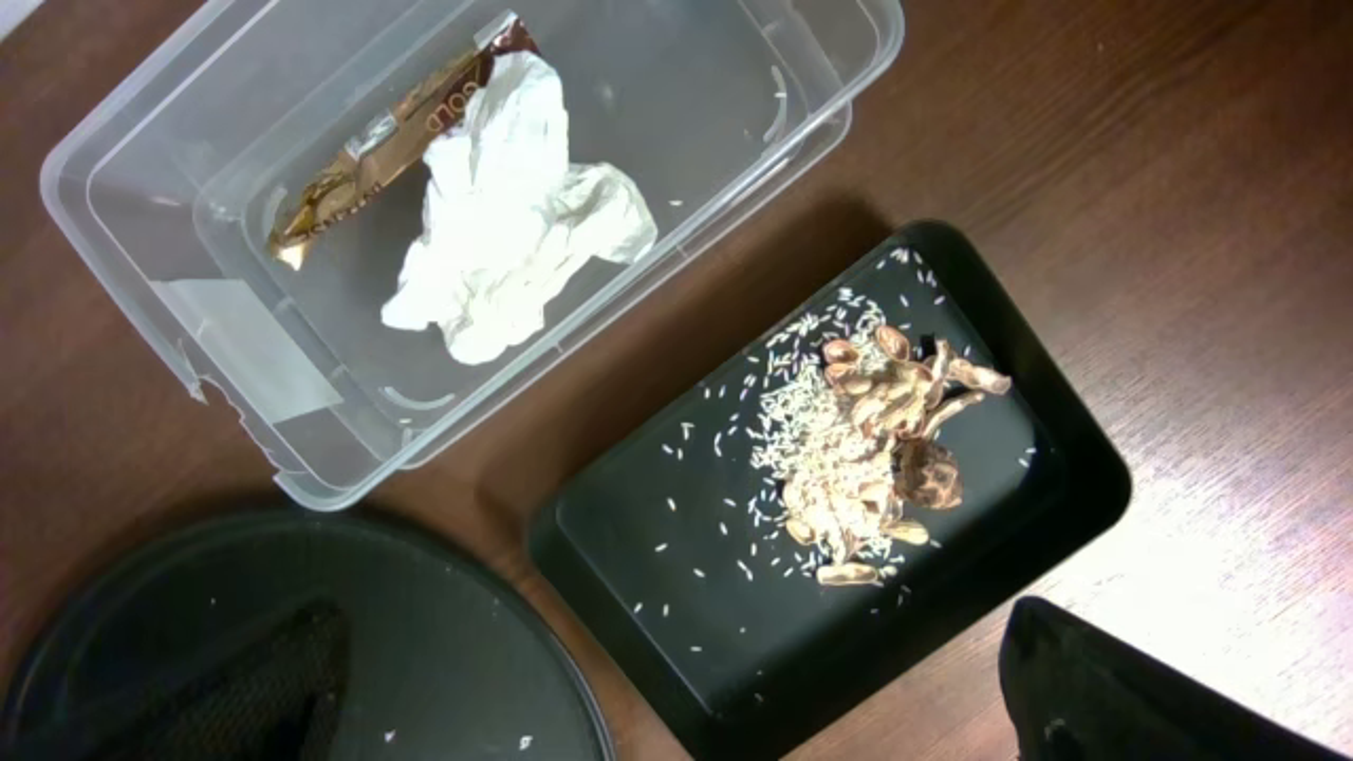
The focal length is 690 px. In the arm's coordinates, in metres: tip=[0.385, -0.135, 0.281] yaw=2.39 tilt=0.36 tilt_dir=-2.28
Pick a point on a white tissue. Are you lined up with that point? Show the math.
White tissue: at (529, 212)
Going straight down, the gripper lands at: (681, 405)
Gap right in the picture ~ -0.073 m
Gap up in the picture ~ 0.099 m
Picture right, in the arm's axes = (cos(yaw), sin(yaw)) = (cos(2.39), sin(2.39)) = (-0.731, 0.683)
Picture up, in the arm's axes = (-sin(yaw), cos(yaw)) = (-0.683, -0.731)
Move = gap right * picture right + gap up * picture up = -0.073 * (-0.731, 0.683) + 0.099 * (-0.683, -0.731) = (-0.014, -0.122) m
Target = tip + move = (0.385, -0.135) + (-0.014, -0.122) = (0.371, -0.257) m
Length of the move = sqrt((-0.014)**2 + (-0.122)**2) = 0.123 m
Lined up (within 0.02 m)? 0.123 >= 0.02, so no
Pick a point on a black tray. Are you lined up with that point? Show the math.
Black tray: at (806, 645)
Going straight down, the gripper lands at: (681, 405)
Gap right in the picture ~ 0.072 m
Gap up in the picture ~ -0.138 m
Picture right, in the arm's axes = (cos(yaw), sin(yaw)) = (cos(2.39), sin(2.39)) = (-0.731, 0.683)
Picture up, in the arm's axes = (-sin(yaw), cos(yaw)) = (-0.683, -0.731)
Move = gap right * picture right + gap up * picture up = 0.072 * (-0.731, 0.683) + (-0.138) * (-0.683, -0.731) = (0.042, 0.150) m
Target = tip + move = (0.385, -0.135) + (0.042, 0.150) = (0.427, 0.015) m
Length of the move = sqrt(0.042**2 + 0.150**2) = 0.156 m
Lined up (within 0.02 m)? 0.156 >= 0.02, so no
